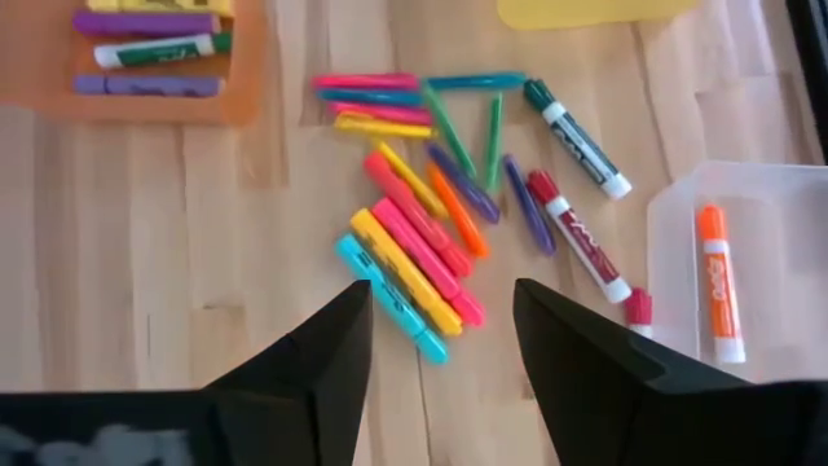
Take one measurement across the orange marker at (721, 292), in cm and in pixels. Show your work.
Physical size ~ 12.1 cm
Opposite edges: (708, 204), (732, 363)
Size in pixels = sqrt((732 - 708)**2 + (363 - 204)**2) = 161 px
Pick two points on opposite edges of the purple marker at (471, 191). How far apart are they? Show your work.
Physical size ~ 8.2 cm
Opposite edges: (427, 148), (499, 219)
Size in pixels = sqrt((499 - 427)**2 + (219 - 148)**2) = 101 px
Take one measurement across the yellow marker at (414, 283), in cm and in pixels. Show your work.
Physical size ~ 12.0 cm
Opposite edges: (356, 214), (458, 334)
Size in pixels = sqrt((458 - 356)**2 + (334 - 214)**2) = 157 px
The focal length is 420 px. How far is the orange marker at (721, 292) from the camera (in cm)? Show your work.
Distance = focal length * physical size / size in pixels = 420 * 12.1 / 161 = 31.6 cm
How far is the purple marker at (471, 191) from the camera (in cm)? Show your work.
Distance = focal length * physical size / size in pixels = 420 * 8.2 / 101 = 34.1 cm
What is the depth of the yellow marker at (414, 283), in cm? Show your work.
Distance = focal length * physical size / size in pixels = 420 * 12.0 / 157 = 32.1 cm
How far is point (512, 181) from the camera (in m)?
0.343
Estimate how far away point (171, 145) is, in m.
0.350
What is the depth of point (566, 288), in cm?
33.5
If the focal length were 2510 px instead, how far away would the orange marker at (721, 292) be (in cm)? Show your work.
Distance = focal length * physical size / size in pixels = 2510 * 12.1 / 161 = 188.6 cm
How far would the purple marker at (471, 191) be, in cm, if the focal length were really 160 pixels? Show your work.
Distance = focal length * physical size / size in pixels = 160 * 8.2 / 101 = 13.0 cm
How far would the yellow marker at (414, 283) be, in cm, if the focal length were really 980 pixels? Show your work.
Distance = focal length * physical size / size in pixels = 980 * 12.0 / 157 = 74.9 cm
